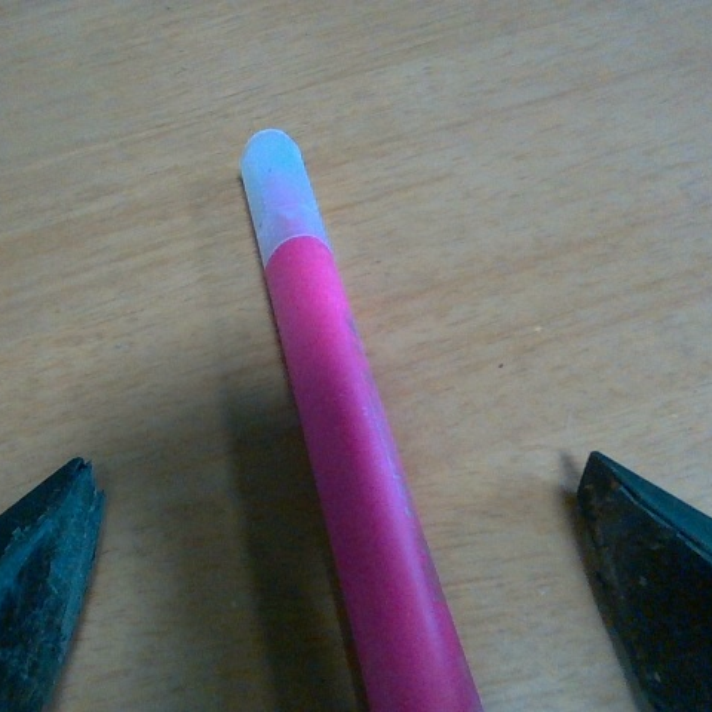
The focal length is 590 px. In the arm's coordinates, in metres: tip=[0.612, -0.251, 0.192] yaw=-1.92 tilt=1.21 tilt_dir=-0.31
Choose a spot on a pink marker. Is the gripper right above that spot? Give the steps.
Pink marker: at (414, 668)
Spot straight below the gripper: (325, 489)
Offset right in the picture ~ 0.011 m
Offset up in the picture ~ -0.028 m
Picture right, in the arm's axes = (cos(yaw), sin(yaw)) = (cos(-1.92), sin(-1.92)) = (-0.342, -0.940)
Picture up, in the arm's axes = (-sin(yaw), cos(yaw)) = (0.940, -0.342)
Move = offset right * picture right + offset up * picture up = 0.011 * (-0.342, -0.940) + (-0.028) * (0.940, -0.342) = (-0.030, -0.001) m
Goal = tip + move = (0.612, -0.251) + (-0.030, -0.001) = (0.582, -0.252) m
Length of the move = sqrt((-0.030)**2 + (-0.001)**2) = 0.030 m
Lined up (within 0.02 m)? 0.030 >= 0.02, so no
